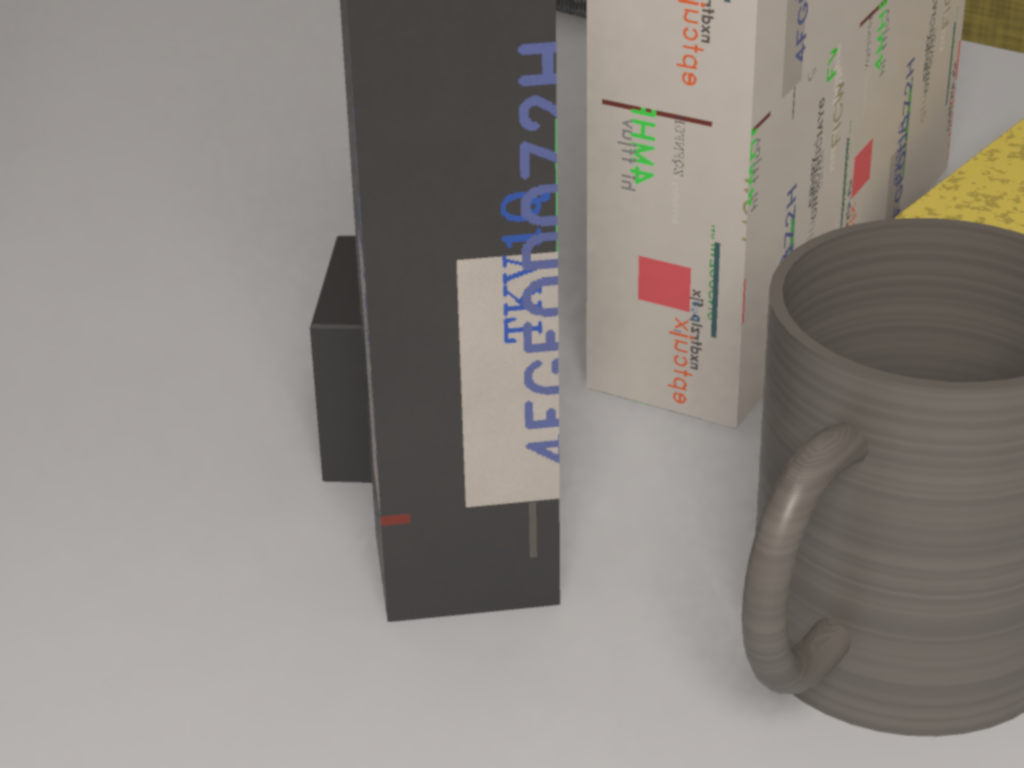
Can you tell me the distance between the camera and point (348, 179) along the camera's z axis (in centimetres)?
74.1

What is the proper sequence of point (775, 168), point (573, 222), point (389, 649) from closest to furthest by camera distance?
point (389, 649), point (775, 168), point (573, 222)

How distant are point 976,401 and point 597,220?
0.575ft

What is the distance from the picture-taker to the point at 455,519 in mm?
511

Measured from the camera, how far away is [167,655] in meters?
0.517

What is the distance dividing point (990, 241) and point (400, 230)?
144 millimetres

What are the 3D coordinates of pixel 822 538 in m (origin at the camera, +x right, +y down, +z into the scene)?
(0.071, 0.035, 0.470)

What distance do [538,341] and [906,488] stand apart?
94mm

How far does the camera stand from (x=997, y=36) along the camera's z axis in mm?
1104

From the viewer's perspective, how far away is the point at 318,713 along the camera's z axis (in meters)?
0.498

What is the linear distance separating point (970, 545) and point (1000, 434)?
3.0cm

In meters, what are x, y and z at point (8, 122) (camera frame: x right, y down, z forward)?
(-0.194, -0.101, 0.788)

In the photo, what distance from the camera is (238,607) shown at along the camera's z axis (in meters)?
0.533

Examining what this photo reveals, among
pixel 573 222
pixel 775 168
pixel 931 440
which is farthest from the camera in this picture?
pixel 573 222

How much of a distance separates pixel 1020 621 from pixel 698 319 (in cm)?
14.8

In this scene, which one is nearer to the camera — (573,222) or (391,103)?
(391,103)

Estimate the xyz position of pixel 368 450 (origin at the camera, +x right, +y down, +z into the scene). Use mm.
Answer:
(-40, 19, 572)

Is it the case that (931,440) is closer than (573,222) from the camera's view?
Yes

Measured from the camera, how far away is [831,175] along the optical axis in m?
0.619

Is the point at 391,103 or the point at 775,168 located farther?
the point at 775,168

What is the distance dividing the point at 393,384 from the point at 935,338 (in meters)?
0.138

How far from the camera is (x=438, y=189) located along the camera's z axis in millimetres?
462

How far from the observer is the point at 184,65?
2.726 ft
